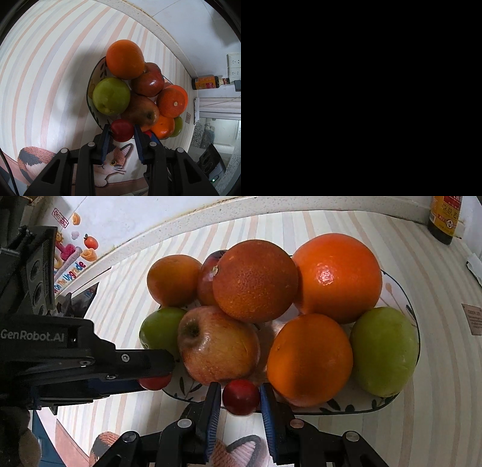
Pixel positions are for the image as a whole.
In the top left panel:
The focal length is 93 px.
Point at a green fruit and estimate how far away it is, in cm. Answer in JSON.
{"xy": [111, 95], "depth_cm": 11.2}
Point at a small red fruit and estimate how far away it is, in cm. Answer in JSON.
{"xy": [122, 130], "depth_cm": 10.9}
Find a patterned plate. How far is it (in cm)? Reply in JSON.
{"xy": [90, 90], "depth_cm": 12.9}
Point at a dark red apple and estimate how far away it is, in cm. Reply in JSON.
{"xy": [148, 80], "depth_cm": 14.0}
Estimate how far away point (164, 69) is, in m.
0.262
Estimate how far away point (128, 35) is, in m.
0.197
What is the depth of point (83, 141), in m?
0.150
